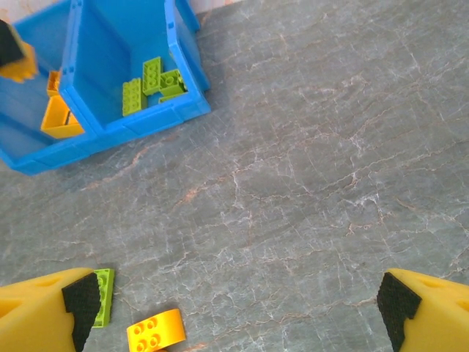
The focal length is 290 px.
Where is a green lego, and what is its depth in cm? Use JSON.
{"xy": [105, 274], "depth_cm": 34.8}
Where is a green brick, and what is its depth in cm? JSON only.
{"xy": [152, 66], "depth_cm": 46.0}
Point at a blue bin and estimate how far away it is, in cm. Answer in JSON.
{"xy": [100, 40], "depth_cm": 43.0}
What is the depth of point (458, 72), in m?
0.321
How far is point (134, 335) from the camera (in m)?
0.299
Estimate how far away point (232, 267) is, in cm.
31.4
